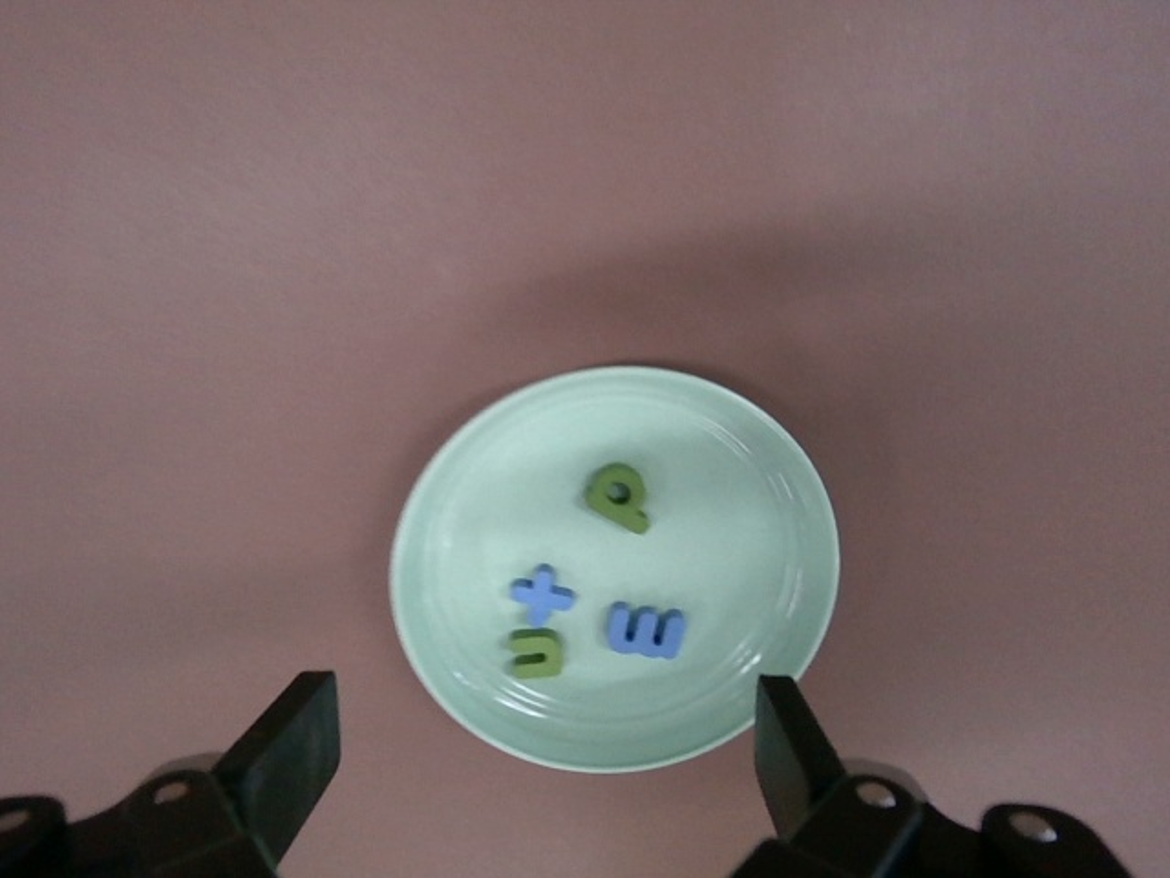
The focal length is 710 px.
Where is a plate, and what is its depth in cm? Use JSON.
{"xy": [737, 547], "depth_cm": 33.9}
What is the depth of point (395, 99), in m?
0.277
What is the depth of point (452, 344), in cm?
30.6
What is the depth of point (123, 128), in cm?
27.3
